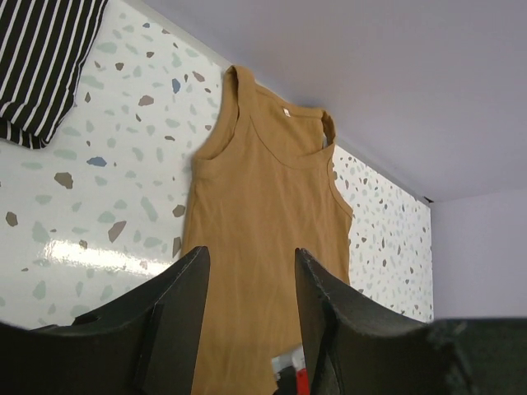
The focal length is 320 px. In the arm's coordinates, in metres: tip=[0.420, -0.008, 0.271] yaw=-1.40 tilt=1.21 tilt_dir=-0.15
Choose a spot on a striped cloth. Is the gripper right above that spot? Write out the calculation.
Striped cloth: at (46, 34)
Going straight down, the gripper lands at: (101, 269)
Gap right in the picture ≈ -0.086 m
Gap up in the picture ≈ 0.228 m
Picture right, in the arm's axes = (cos(yaw), sin(yaw)) = (cos(-1.40), sin(-1.40)) = (0.170, -0.985)
Picture up, in the arm's axes = (-sin(yaw), cos(yaw)) = (0.985, 0.170)
Move = gap right · picture right + gap up · picture up = -0.086 · (0.170, -0.985) + 0.228 · (0.985, 0.170) = (0.210, 0.123) m
Goal = tip + move = (0.420, -0.008) + (0.210, 0.123) = (0.630, 0.115) m
Distance to move = √(0.210² + 0.123²) = 0.243 m
Lined up (within 0.02 m)? 0.243 ≥ 0.02, so no
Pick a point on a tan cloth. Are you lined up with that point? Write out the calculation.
Tan cloth: at (266, 199)
Going straight down, the gripper lands at: (101, 269)
Gap right in the picture ≈ 0.229 m
Gap up in the picture ≈ 0.116 m
Picture right, in the arm's axes = (cos(yaw), sin(yaw)) = (cos(-1.40), sin(-1.40)) = (0.170, -0.985)
Picture up, in the arm's axes = (-sin(yaw), cos(yaw)) = (0.985, 0.170)
Move = gap right · picture right + gap up · picture up = 0.229 · (0.170, -0.985) + 0.116 · (0.985, 0.170) = (0.153, -0.206) m
Goal = tip + move = (0.420, -0.008) + (0.153, -0.206) = (0.573, -0.214) m
Distance to move = √(0.153² + (-0.206)²) = 0.257 m
Lined up (within 0.02 m)? 0.257 ≥ 0.02, so no
